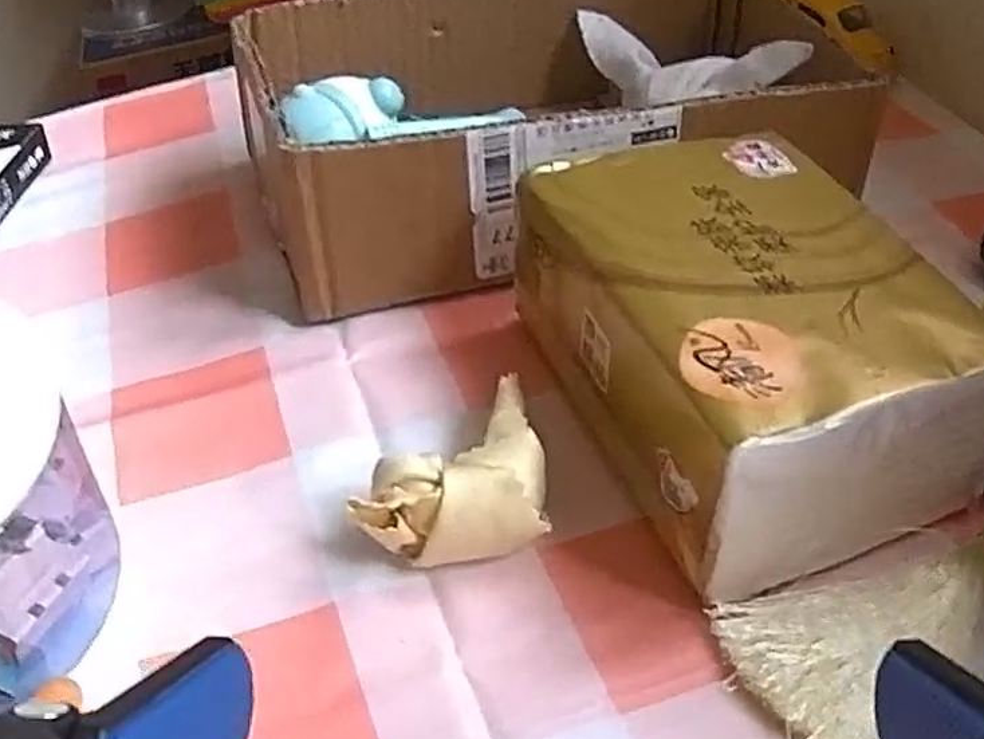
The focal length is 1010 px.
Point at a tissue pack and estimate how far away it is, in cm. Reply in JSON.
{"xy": [787, 386], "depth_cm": 23.4}
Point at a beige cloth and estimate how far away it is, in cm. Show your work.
Location: (481, 502)
Opposite edges: (387, 548), (539, 444)
Apparent size = sqrt((539 - 387)^2 + (548 - 444)^2) = 184 px
Physical size: about 4.8 cm
Distance from the camera = focal length * physical size / apparent size = 1010 * 4.8 / 184 = 26.3 cm
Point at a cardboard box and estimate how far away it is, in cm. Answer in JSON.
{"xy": [377, 223], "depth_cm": 32.2}
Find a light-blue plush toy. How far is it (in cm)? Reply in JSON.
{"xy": [341, 107], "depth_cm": 36.0}
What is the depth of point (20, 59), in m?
1.15
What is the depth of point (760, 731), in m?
0.23
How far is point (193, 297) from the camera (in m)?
0.36
